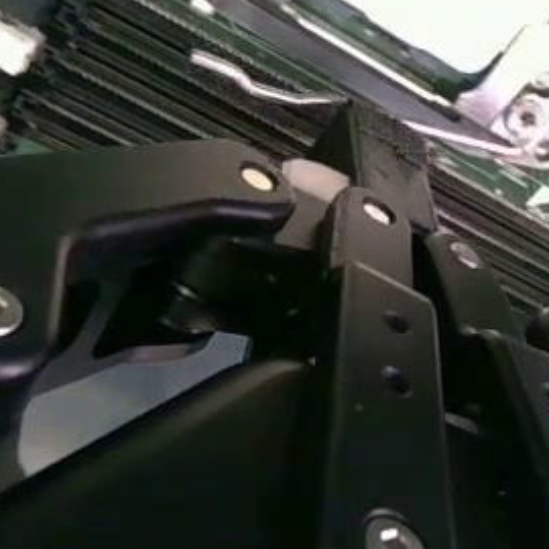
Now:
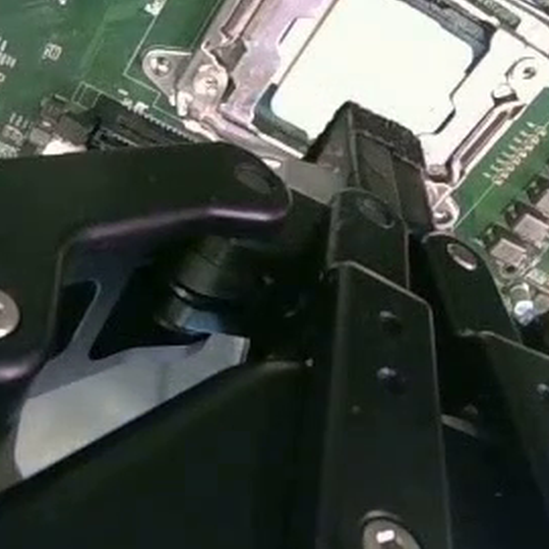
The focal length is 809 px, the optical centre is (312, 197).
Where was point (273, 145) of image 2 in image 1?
[317, 39]
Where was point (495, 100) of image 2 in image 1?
out of view
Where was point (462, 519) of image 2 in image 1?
on the gripper
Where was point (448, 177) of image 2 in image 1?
out of view
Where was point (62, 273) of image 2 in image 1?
on the gripper
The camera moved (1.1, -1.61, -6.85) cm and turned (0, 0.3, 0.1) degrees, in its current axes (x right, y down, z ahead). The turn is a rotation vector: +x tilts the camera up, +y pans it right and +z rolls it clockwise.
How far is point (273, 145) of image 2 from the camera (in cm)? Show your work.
In image 1: (317, 39)
Lens distortion: small
Corrected for the turn = (317, 39) rotated by (0, -0.3, -0.1) degrees = (312, 39)
Shift in y = 39 - 145 = -106 px
Pixels from centre = 39 - 197 = -158 px
Depth = (focal length × move down - pixels from centre × move ahead) / shift = (809 × (-1.61) - (-158) × (-6.85)) / (-106) = (-1302.49 - 1082.3) / (-106) = -2384.79 / (-106) = 22.5 cm
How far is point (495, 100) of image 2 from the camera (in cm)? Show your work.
In image 1: out of view, so can't triangulate
Depth ≈ 22.1 cm
